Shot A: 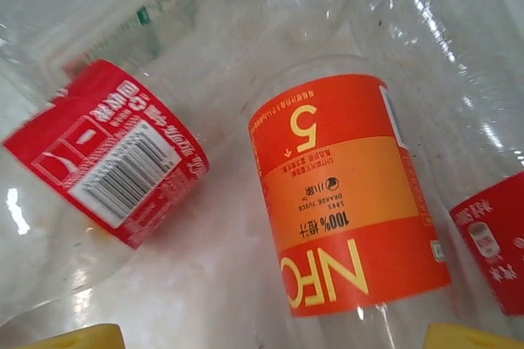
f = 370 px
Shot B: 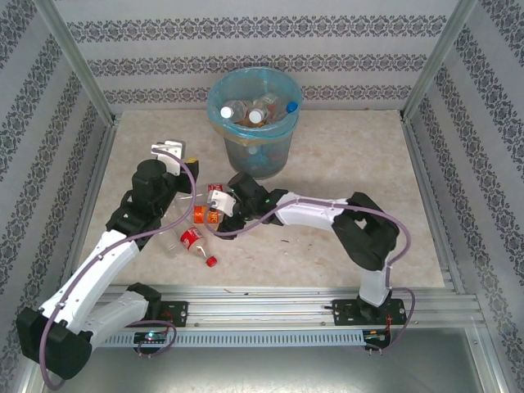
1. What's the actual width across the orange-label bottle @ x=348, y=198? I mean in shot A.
about 5.2cm
